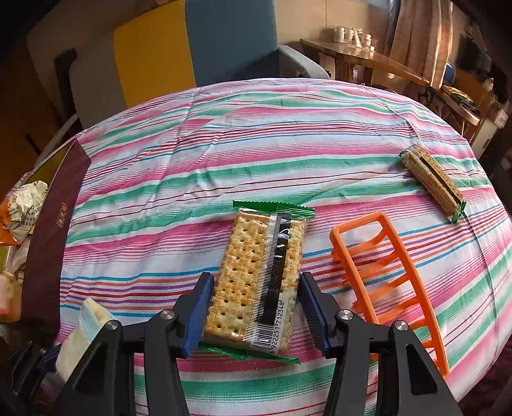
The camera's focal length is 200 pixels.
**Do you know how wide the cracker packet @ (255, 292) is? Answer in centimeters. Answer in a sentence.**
To grasp the cracker packet @ (255, 292), the gripper must open about 4.5 centimeters.

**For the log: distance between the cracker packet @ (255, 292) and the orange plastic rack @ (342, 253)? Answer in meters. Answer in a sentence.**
The real-world distance between the cracker packet @ (255, 292) and the orange plastic rack @ (342, 253) is approximately 0.055 meters.

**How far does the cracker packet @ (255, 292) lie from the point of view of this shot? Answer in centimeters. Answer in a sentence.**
From where the picture was taken, the cracker packet @ (255, 292) is about 10.2 centimeters away.

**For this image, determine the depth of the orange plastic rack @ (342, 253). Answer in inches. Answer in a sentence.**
From the lens, the orange plastic rack @ (342, 253) is about 4.3 inches away.

